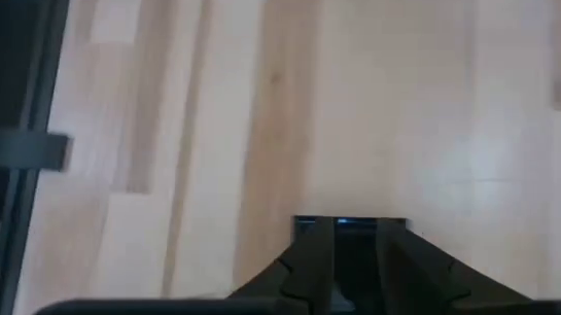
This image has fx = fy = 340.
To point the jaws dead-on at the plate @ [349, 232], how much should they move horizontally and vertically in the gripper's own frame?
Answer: right: 0.3 cm; down: 4.0 cm
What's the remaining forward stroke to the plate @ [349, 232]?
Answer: roughly 6.9 cm
